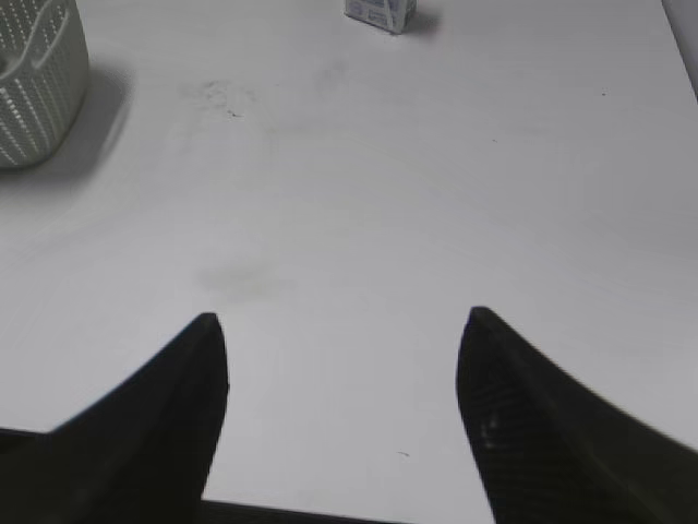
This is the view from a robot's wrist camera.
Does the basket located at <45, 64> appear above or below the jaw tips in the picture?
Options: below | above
above
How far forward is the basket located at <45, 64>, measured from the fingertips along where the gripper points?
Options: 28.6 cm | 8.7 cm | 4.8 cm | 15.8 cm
28.6 cm
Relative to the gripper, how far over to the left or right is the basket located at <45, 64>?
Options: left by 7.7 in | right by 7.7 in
left by 7.7 in
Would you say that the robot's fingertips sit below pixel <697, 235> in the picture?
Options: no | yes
yes
